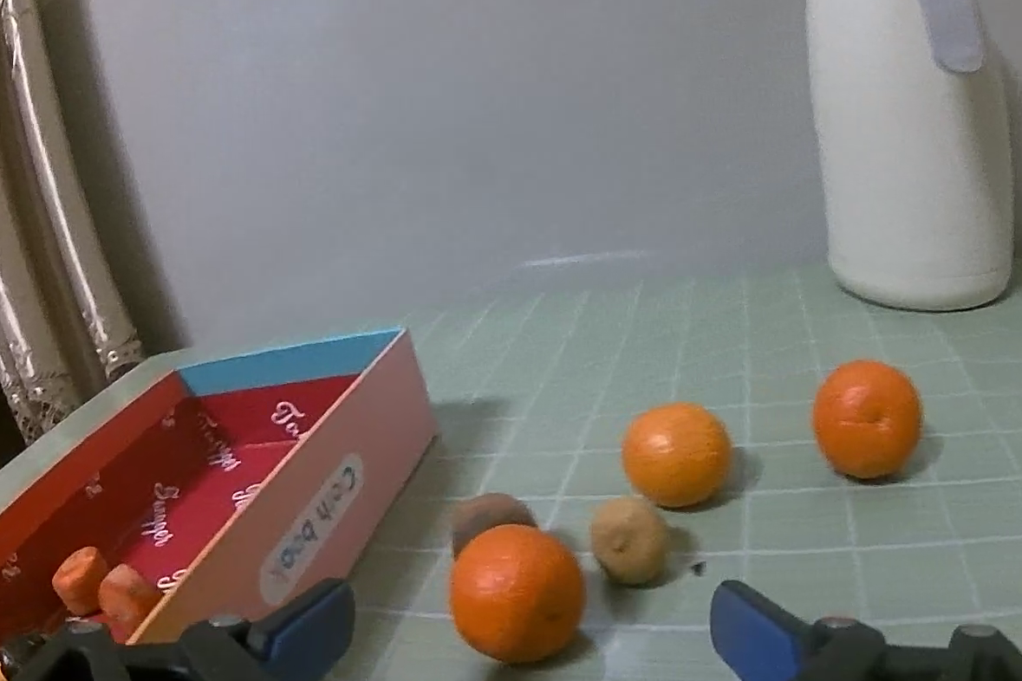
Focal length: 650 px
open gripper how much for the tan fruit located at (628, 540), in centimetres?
Probably around 2.6 centimetres.

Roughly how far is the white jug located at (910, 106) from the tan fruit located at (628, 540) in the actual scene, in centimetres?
Roughly 27.6 centimetres.

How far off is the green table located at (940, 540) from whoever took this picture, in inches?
Somewhere near 7.1 inches.

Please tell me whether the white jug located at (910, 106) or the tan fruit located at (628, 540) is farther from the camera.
The white jug is the more distant one.

